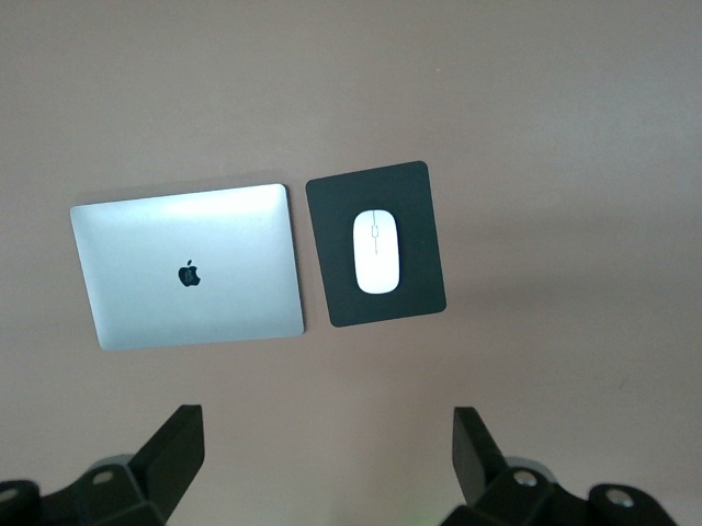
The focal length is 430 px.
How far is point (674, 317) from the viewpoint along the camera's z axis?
0.58 meters

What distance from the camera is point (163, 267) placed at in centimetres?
59.3

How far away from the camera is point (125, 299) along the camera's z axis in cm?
60.7

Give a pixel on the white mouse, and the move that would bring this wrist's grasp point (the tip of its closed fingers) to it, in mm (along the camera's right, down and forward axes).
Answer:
[376,252], offset (40, -82, 400)

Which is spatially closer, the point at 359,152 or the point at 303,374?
the point at 359,152

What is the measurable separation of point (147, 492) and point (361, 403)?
0.53 m

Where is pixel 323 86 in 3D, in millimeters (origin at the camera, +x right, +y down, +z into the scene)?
(-40, -234, 545)

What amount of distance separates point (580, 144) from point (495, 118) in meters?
0.12

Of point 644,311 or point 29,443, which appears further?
point 29,443

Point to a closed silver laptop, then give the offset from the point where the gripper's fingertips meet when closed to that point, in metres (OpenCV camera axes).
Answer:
(187,275), offset (-0.224, -0.051, 0.430)

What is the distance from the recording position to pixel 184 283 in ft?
1.96

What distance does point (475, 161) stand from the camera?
0.56m

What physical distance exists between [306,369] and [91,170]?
0.41m

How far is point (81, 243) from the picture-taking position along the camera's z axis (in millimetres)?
593

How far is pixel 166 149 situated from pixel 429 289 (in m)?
0.41

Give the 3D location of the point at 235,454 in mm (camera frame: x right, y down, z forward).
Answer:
(-183, 287, 651)

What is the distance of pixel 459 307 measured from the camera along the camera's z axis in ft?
1.95

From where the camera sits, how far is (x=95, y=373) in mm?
635

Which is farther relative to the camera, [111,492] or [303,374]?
[303,374]
